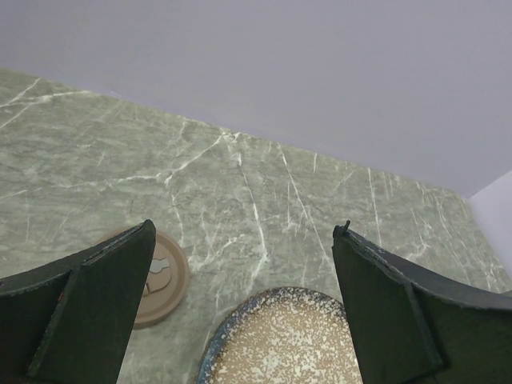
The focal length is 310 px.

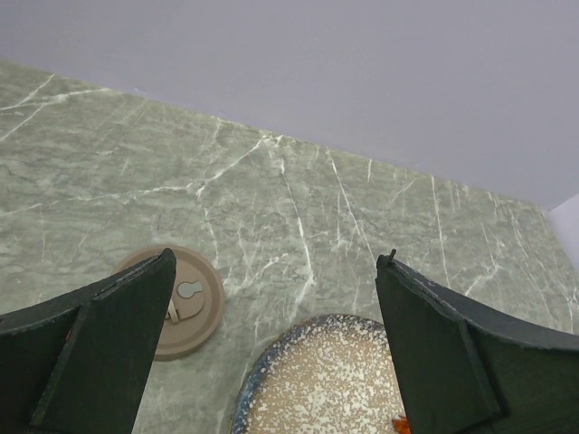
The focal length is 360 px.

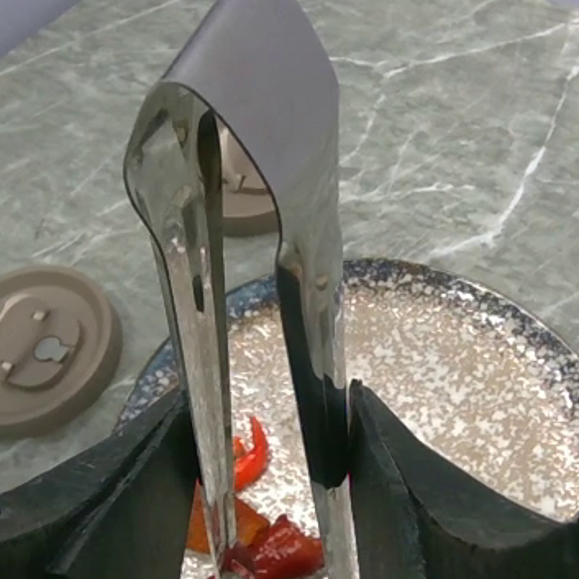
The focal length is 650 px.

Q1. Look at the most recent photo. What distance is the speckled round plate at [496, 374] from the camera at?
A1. Around 36.7 centimetres.

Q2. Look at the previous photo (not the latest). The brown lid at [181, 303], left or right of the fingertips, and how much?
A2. Looks like 10.1 centimetres left.

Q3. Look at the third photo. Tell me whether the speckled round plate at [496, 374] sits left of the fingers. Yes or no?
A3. No.

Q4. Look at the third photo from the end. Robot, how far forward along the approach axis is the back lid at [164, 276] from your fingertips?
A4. I'd say 7.3 centimetres.

